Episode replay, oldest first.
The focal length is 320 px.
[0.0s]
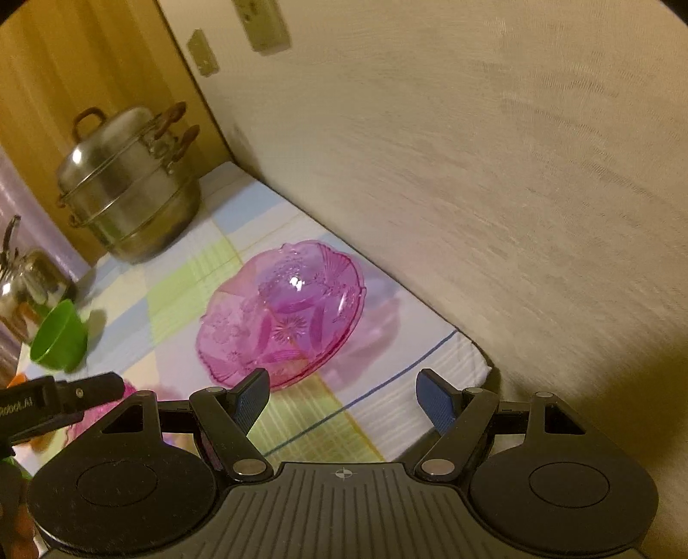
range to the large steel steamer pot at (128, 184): 45.9 centimeters
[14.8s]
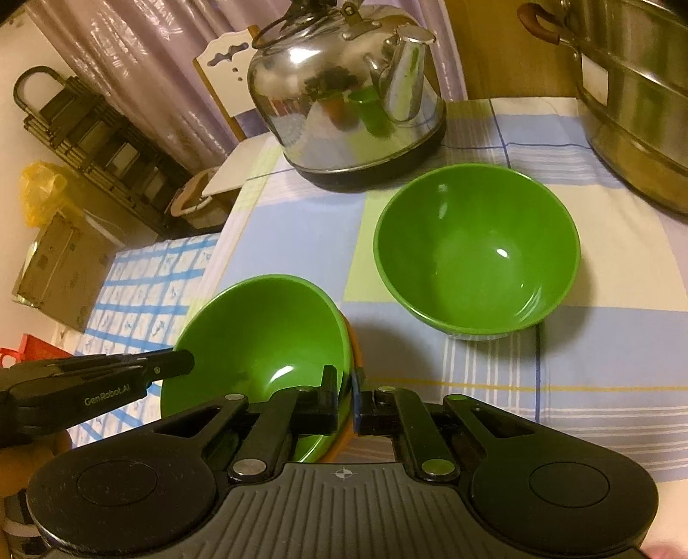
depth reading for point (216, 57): 102.9 centimeters
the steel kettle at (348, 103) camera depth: 27.9 centimeters
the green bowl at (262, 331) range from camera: 22.2 centimeters
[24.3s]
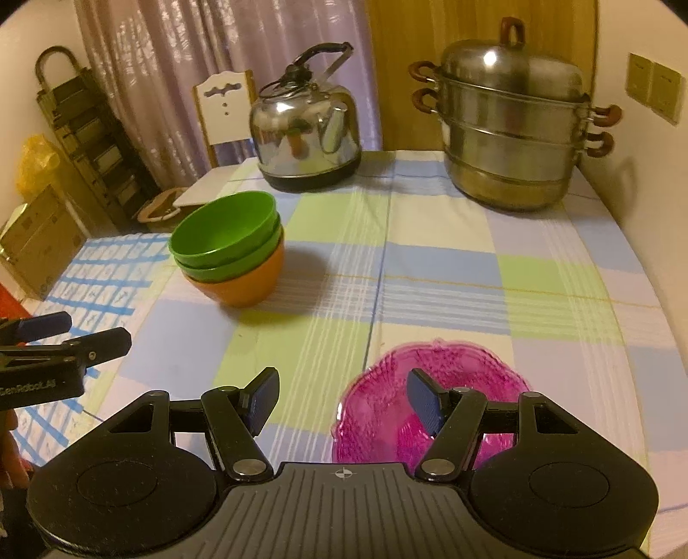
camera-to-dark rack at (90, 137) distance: 142.1 centimeters
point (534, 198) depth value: 45.2 centimeters
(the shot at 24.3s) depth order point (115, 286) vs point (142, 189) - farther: point (142, 189)
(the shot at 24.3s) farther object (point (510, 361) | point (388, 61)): point (388, 61)
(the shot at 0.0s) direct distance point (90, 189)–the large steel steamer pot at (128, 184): 8.2 centimeters
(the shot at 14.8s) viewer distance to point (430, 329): 26.4 centimeters
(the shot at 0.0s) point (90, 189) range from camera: 42.8 centimeters
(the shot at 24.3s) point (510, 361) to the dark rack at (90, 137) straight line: 241.2 centimeters
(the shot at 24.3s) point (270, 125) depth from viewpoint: 53.4 centimeters
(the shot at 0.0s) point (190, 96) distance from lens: 62.0 centimeters
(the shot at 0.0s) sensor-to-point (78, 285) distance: 65.7 centimeters
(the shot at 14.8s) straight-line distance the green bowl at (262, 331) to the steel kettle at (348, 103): 23.2 centimeters
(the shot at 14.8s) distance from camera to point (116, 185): 147.9 centimeters
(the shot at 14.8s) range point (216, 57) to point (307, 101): 123.4 centimeters
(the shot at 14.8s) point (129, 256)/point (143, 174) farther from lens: point (143, 174)
